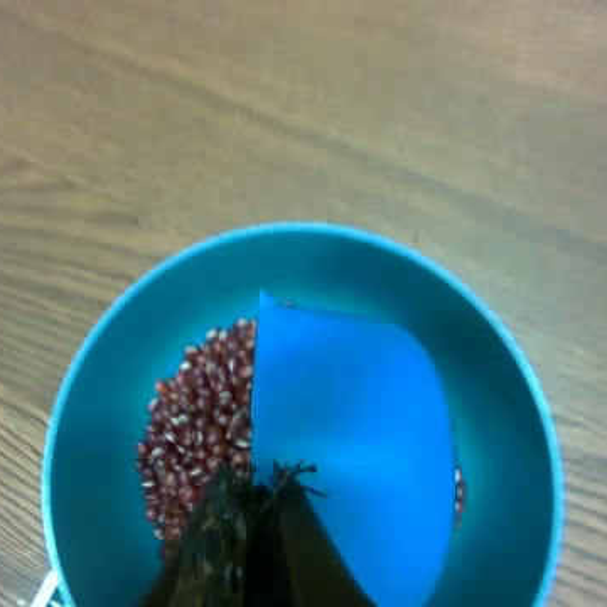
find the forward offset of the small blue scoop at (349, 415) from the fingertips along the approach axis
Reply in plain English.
The forward distance from the fingertips along the gripper's axis to the small blue scoop at (349, 415) is 0.6 in.
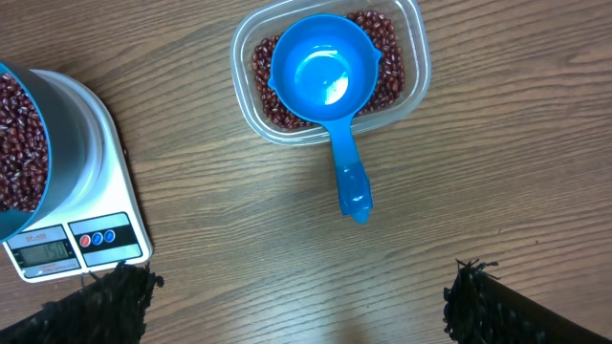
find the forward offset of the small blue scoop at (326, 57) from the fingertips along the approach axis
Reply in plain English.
The forward distance from the fingertips along the gripper's axis to the small blue scoop at (326, 57) is 9.4 in.
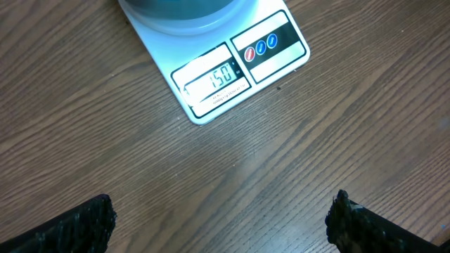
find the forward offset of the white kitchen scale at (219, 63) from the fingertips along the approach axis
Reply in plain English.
The forward distance from the fingertips along the gripper's axis to the white kitchen scale at (219, 63) is 6.9 in.
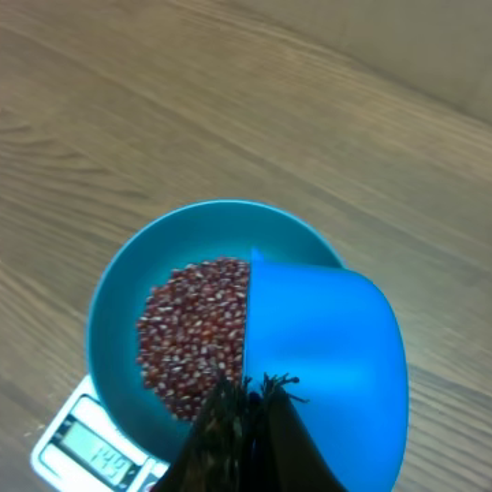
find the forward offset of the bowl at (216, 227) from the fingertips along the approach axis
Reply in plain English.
The forward distance from the fingertips along the gripper's axis to the bowl at (216, 227) is 8.7 in.
